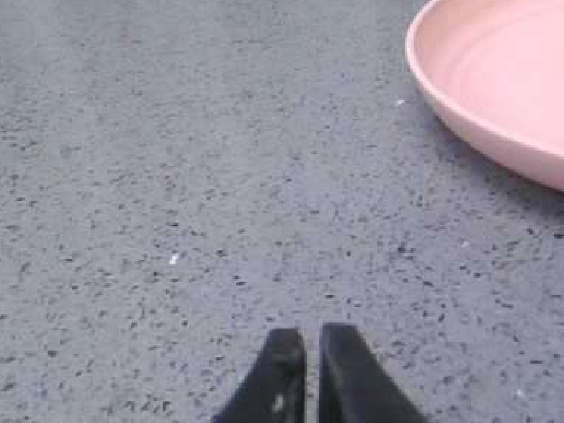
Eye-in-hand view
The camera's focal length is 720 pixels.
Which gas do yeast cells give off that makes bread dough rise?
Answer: Carbon dioxide
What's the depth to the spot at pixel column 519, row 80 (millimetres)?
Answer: Maybe 287 mm.
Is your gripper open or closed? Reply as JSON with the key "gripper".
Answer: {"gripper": "closed"}
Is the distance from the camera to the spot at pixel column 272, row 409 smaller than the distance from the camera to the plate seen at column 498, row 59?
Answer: yes
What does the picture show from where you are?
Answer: It shows a speckled gray surface with part of a round pink dish at the upper right and the dark tips of my gripper at the bottom.
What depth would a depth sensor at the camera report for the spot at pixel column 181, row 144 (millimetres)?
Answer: About 282 mm from the camera.
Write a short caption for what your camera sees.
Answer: A pink dish sits near the edge of a speckled gray surface.
